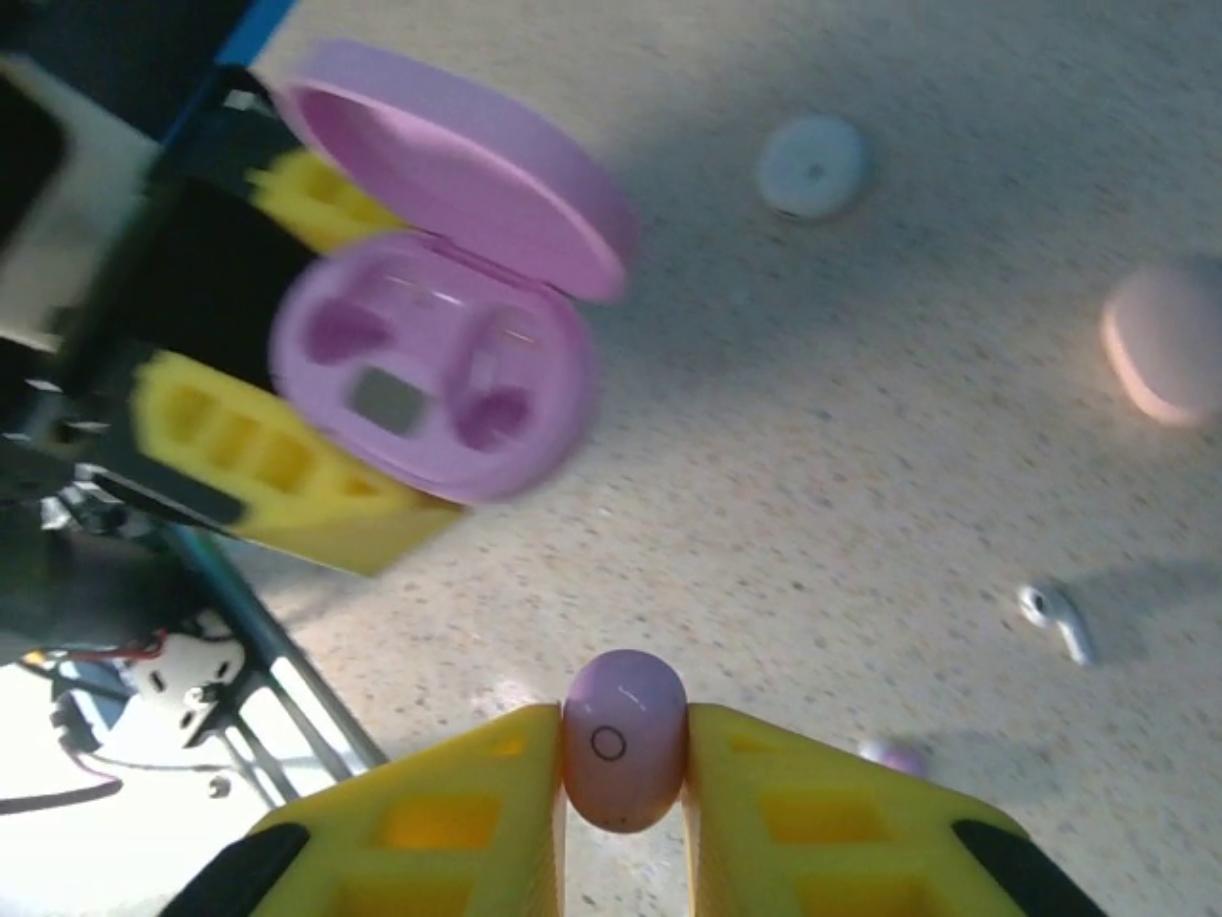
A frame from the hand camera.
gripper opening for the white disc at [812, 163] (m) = 0.050
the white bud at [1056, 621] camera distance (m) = 0.267
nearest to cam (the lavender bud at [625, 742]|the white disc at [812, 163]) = lavender bud
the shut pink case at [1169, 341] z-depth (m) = 0.257
